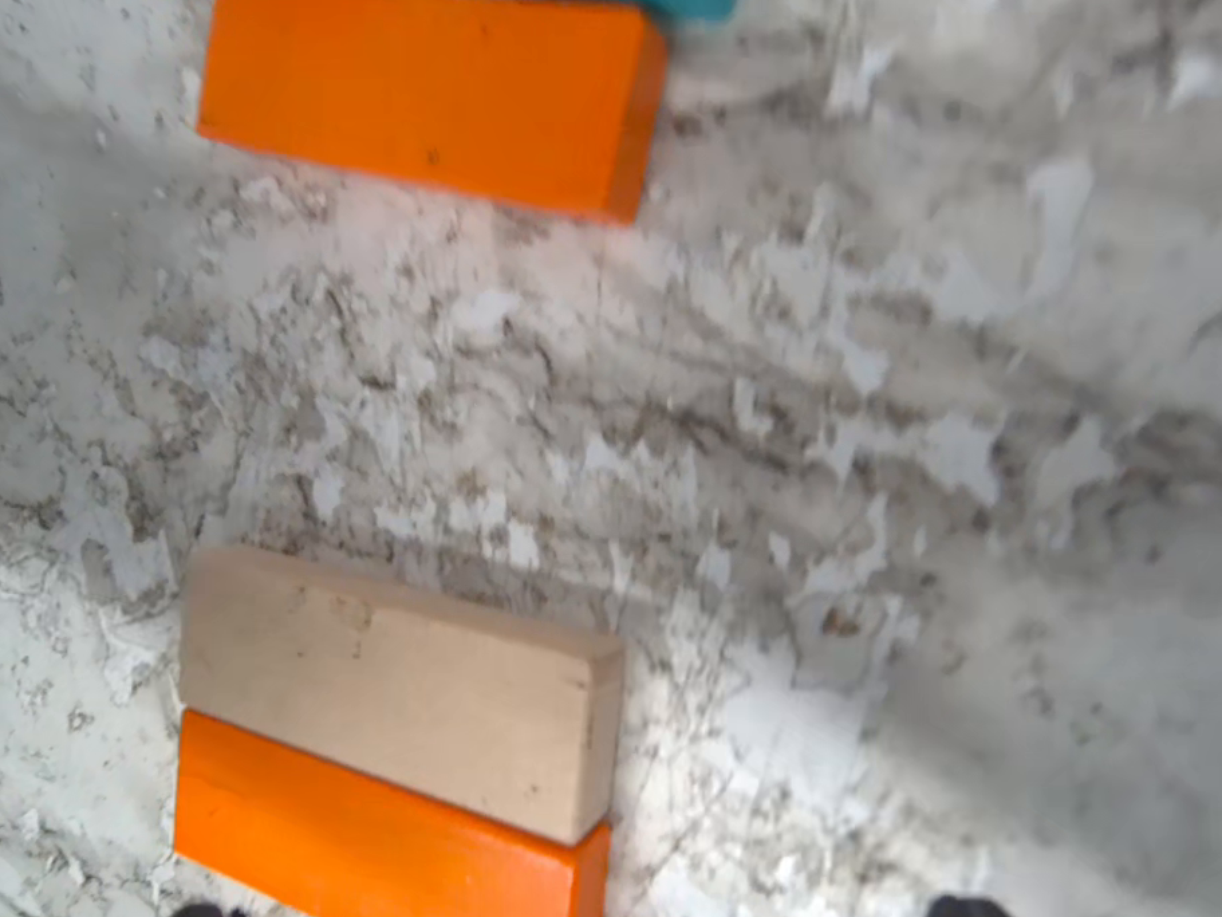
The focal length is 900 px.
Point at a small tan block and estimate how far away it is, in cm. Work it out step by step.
Location: (452, 697)
Endpoints: (378, 776), (424, 592)
Span in the image = sqrt((424 - 378)^2 + (776 - 592)^2) = 190 px
Real span: about 3.2 cm
Depth = focal length * real span / span in the image = 900 * 3.2 / 190 = 15.2 cm
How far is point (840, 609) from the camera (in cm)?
13.7
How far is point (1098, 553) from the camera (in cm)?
12.2
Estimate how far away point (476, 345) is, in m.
0.16
